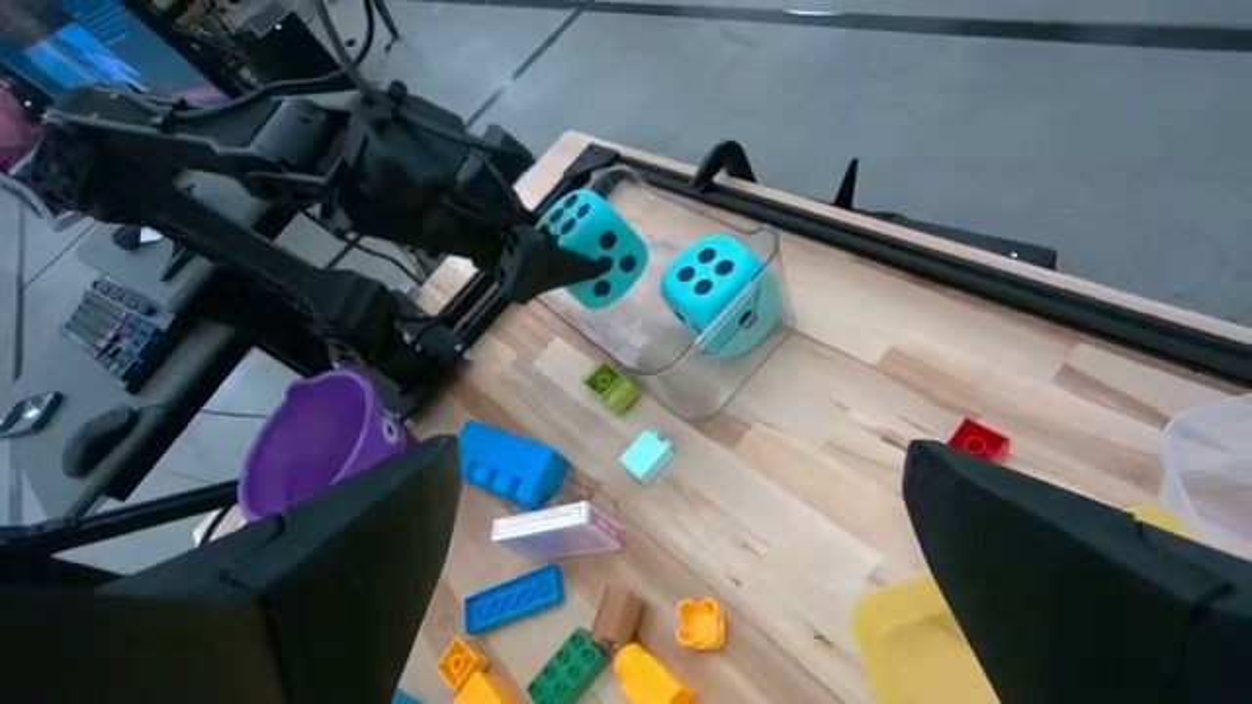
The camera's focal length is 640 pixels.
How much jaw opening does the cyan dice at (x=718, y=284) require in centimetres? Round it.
9
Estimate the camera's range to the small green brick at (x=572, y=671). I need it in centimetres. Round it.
49
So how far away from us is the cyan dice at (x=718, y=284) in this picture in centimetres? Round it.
55
